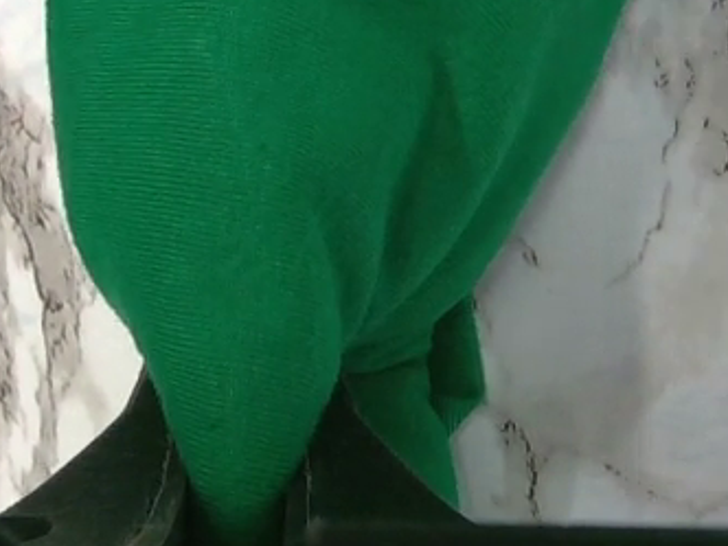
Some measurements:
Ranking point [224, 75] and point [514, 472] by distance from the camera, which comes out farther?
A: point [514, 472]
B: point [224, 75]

A

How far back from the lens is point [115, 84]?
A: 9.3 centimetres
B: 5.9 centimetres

A

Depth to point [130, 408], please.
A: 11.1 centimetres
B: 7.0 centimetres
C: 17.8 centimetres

A

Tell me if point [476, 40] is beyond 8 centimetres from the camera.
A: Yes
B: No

A

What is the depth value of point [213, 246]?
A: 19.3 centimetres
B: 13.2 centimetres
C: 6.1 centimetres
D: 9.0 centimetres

D

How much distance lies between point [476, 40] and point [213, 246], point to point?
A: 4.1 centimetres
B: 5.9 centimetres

A

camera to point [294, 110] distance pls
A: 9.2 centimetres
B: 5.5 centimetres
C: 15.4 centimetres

A

